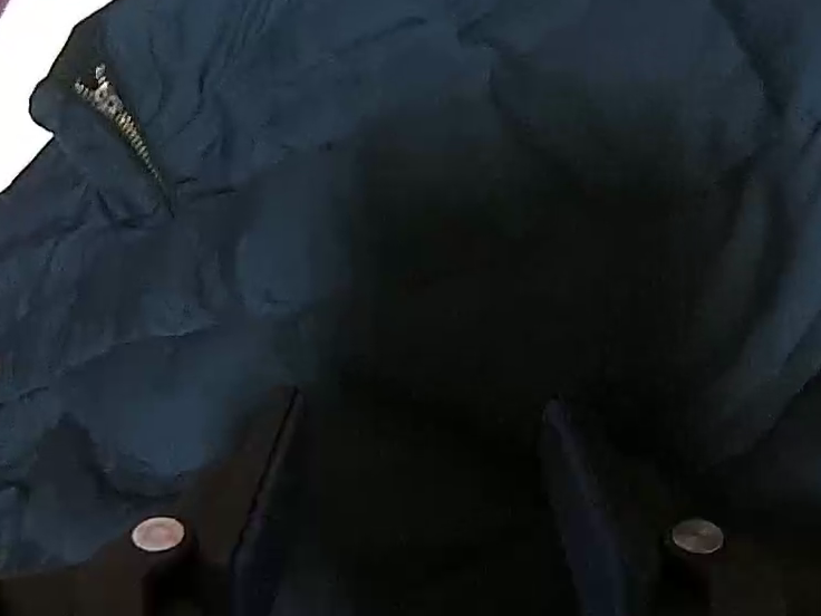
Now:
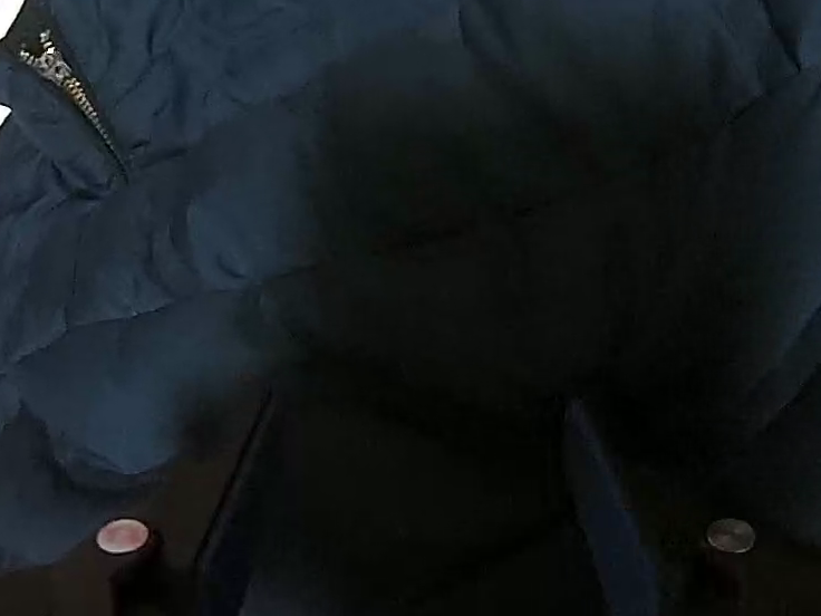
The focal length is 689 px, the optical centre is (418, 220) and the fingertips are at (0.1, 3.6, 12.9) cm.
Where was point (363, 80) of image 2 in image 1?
[398, 133]
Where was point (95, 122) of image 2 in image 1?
[144, 156]
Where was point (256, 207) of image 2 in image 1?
[295, 242]
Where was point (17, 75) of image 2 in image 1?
[70, 106]
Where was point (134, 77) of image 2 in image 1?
[184, 118]
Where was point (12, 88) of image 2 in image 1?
[64, 119]
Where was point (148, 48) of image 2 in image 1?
[199, 92]
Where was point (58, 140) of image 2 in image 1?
[105, 169]
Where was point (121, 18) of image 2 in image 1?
[174, 63]
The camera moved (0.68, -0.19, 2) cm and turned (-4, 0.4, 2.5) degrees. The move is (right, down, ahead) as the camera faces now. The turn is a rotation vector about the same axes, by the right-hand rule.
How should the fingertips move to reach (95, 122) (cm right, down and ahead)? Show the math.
In image 1: (144, 156)
Lens distortion: too large to triangulate
Depth by eye: about 22.8 cm
Right of the camera: about -11.7 cm
Down from the camera: about -3.6 cm
From the fingertips = (right, down, depth) - fingertips = (-11.7, -3.6, 22.8) - (0.1, 3.6, 12.9) = (-11.8, -7.2, 9.9) cm
Between the fingers? no
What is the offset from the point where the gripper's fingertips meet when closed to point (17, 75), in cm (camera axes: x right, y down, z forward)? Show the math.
In image 1: (70, 106)
Lens distortion: too large to triangulate
Depth by eye: about 23.4 cm
Right of the camera: about -15.8 cm
Down from the camera: about -5.7 cm
From the fingertips = (right, down, depth) - fingertips = (-15.8, -5.7, 23.4) - (0.1, 3.6, 12.9) = (-15.9, -9.3, 10.5) cm
Between the fingers? no
